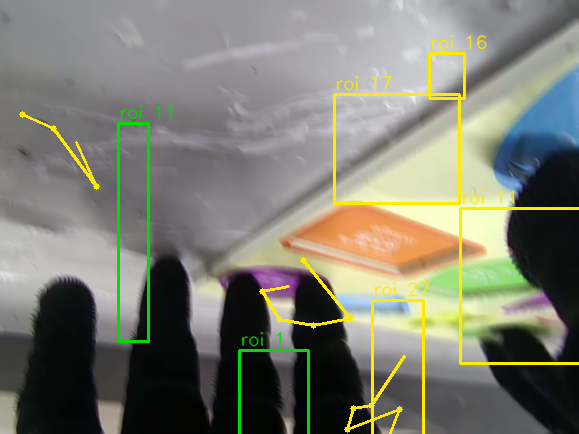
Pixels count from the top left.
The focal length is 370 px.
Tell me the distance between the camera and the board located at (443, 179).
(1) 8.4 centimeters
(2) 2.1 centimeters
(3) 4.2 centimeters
1
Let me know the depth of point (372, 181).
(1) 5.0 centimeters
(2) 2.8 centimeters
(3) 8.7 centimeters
3
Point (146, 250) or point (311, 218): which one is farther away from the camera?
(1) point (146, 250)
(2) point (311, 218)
1
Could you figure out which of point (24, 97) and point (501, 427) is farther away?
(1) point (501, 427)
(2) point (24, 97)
1
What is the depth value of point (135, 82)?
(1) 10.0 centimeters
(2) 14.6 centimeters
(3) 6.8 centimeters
3
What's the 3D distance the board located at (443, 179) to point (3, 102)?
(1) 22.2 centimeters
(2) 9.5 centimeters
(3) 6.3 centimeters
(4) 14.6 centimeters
2
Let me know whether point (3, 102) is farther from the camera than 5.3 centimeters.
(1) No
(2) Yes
2
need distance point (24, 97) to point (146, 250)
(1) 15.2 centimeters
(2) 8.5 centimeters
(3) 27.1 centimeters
2
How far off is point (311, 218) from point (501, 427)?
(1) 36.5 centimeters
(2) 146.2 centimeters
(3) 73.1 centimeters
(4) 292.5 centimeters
3
